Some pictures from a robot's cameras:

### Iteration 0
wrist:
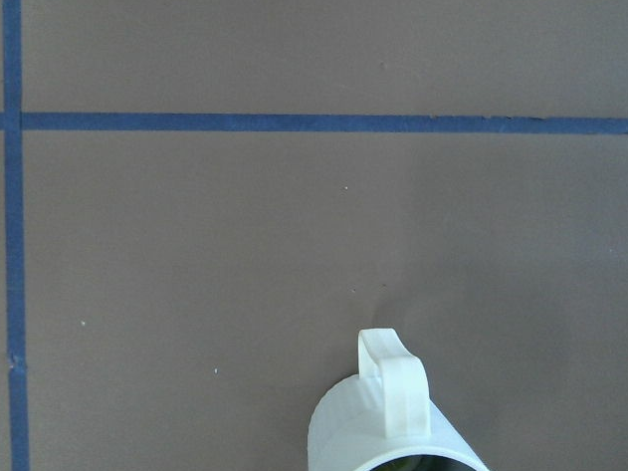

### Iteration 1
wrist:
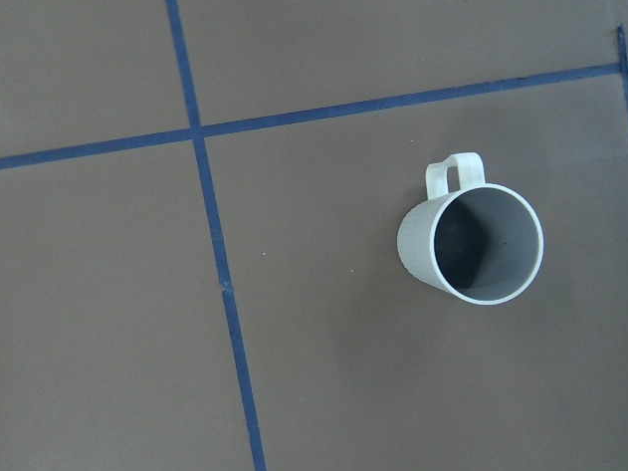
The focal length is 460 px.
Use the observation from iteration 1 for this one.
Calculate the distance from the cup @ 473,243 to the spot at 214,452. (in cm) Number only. 28.8
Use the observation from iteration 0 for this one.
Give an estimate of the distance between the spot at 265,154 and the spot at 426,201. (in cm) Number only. 9.6
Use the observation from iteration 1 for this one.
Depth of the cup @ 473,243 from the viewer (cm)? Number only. 40.9
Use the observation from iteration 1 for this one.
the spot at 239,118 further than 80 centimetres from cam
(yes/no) no
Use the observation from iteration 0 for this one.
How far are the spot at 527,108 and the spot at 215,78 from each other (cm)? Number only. 17.9
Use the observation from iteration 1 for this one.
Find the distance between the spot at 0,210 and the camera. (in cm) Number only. 38.1
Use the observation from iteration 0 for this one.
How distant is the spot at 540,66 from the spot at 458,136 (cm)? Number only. 6.4
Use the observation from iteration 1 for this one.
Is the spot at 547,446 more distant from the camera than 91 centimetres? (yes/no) no
